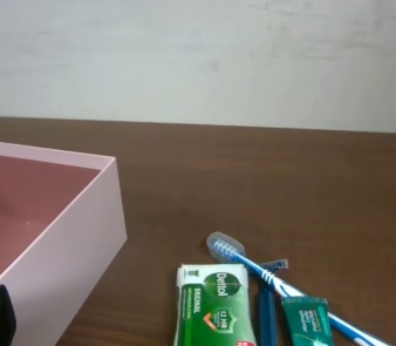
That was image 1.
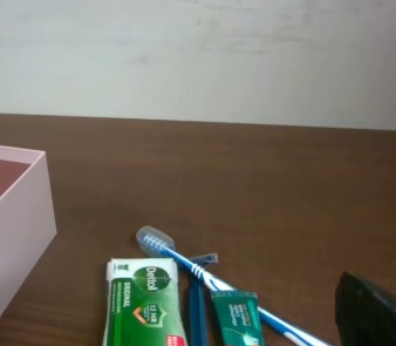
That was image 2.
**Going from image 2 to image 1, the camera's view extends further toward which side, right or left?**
left

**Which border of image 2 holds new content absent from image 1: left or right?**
right

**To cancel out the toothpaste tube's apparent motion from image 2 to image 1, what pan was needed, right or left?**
right

